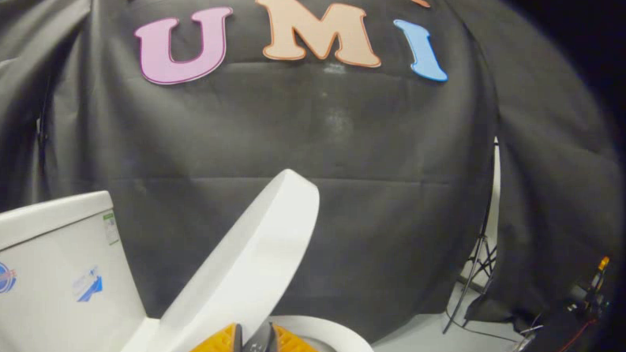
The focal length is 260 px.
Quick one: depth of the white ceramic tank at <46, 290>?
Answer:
16.5 cm
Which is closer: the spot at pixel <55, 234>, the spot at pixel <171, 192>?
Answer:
the spot at pixel <55, 234>
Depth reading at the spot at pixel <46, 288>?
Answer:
16.7 cm
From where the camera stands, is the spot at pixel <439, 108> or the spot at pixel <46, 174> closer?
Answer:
the spot at pixel <46, 174>
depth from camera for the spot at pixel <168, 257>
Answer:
69.3 cm
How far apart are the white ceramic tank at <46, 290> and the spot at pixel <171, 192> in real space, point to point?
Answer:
54.8 cm
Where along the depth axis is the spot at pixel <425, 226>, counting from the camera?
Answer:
79.4 cm
